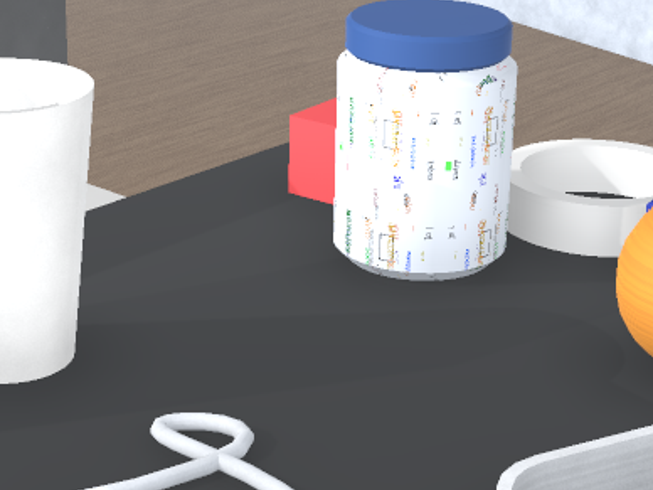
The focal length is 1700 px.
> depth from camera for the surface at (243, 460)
22.9 in.
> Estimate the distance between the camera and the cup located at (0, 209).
23.6 in.
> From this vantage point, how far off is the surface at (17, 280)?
24.2 in.
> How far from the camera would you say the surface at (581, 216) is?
29.9 in.
